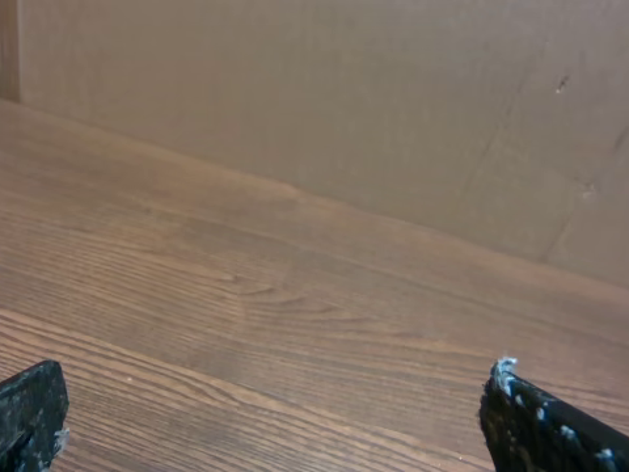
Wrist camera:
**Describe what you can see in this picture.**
A bare brown wood-grained surface meets a plain brown cardboard-like panel behind it, with two dark, worn gripper fingertips showing at the lower left and lower right corners.

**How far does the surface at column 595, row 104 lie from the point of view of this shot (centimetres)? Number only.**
54.4

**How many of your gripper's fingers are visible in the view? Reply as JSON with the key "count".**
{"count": 2}

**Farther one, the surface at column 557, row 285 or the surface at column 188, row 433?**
surface at column 557, row 285

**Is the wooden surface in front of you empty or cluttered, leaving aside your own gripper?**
The wooden surface is empty.

